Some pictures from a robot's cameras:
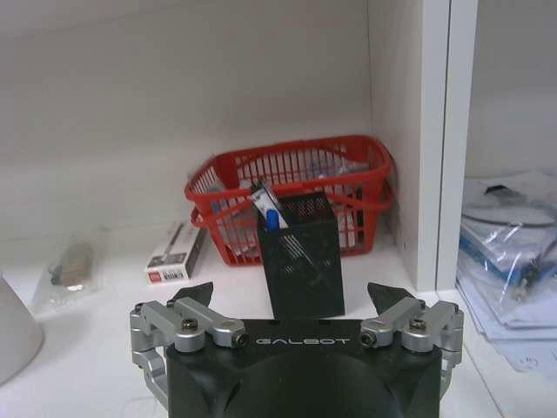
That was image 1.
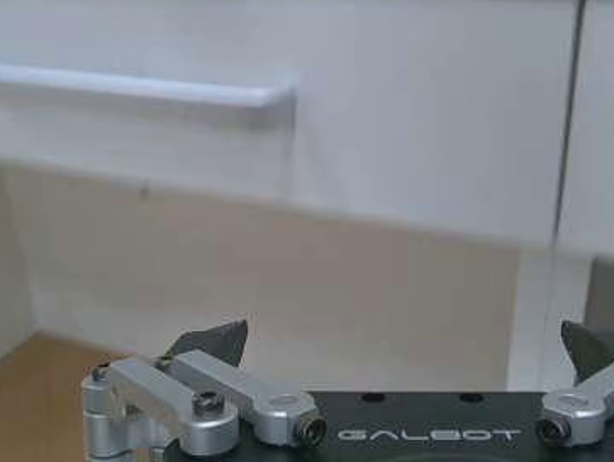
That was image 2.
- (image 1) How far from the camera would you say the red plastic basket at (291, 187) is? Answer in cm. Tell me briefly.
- The red plastic basket at (291, 187) sits about 36.5 centimeters away.
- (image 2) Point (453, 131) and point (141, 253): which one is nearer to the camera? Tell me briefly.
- Point (453, 131) is closer to the camera.
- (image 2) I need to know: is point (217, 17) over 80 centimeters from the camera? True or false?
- false
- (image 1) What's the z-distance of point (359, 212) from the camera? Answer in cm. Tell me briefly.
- The camera is 39.7 centimeters from point (359, 212).
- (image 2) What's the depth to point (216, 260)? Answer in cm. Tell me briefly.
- Estimated at 105.4 centimeters.
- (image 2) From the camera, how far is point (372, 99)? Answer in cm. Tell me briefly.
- Estimated at 33.7 centimeters.
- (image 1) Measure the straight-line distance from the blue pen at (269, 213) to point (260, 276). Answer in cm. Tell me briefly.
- Estimated: 13.4 centimeters.
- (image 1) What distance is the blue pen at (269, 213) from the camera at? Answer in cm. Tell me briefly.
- Its depth is about 31.9 centimeters.
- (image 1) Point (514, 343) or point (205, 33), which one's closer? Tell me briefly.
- Point (514, 343) is closer.
